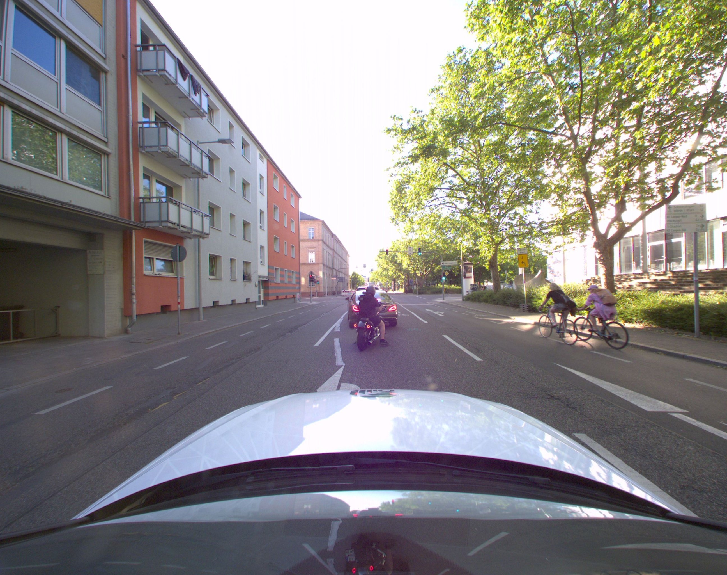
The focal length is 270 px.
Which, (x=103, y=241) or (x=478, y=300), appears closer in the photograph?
(x=103, y=241)

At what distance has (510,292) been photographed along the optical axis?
58.0 ft

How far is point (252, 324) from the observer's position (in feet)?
41.9

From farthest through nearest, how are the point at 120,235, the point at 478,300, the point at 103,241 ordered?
the point at 478,300, the point at 120,235, the point at 103,241

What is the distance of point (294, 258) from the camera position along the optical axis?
2971cm

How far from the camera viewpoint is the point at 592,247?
11.4m

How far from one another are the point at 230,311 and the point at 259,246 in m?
6.13

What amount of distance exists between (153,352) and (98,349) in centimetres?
158

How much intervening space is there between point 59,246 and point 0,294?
363 centimetres

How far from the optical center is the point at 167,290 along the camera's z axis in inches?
445

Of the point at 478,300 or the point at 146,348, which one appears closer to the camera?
the point at 146,348

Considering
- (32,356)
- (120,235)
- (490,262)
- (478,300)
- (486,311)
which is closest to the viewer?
(32,356)

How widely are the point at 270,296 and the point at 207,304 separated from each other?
845 cm

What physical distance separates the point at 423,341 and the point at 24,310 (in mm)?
11837

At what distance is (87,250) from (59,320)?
8.28ft

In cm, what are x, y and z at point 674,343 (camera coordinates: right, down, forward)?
(751, 140, 669)

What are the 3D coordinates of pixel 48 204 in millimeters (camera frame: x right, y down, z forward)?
(-7705, -1933, 6552)

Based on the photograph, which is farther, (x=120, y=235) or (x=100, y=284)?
(x=120, y=235)

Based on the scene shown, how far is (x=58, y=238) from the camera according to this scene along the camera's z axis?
26.5ft

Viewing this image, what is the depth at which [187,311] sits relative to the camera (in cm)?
1280

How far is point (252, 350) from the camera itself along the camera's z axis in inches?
282

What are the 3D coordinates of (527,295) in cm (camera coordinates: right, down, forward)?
(900, 55, 1540)

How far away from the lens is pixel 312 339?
27.1 feet
